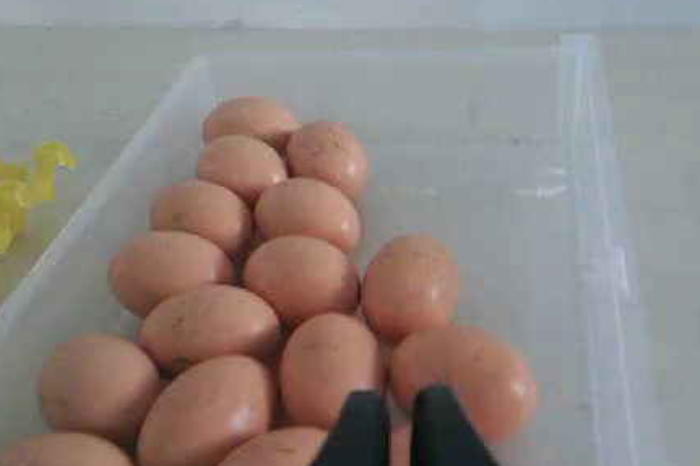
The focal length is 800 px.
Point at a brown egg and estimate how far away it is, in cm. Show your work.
Location: (411, 281)
Edges: (362, 287), (458, 287)
Apparent size = 458 - 362 = 96 px
Actual size ~ 4.2 cm
Distance from the camera = focal length * actual size / apparent size = 800 * 4.2 / 96 = 35.0 cm
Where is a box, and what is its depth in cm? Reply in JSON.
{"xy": [488, 142], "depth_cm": 51.8}
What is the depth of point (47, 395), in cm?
30.9
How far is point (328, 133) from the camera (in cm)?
44.3
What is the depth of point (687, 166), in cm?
48.3
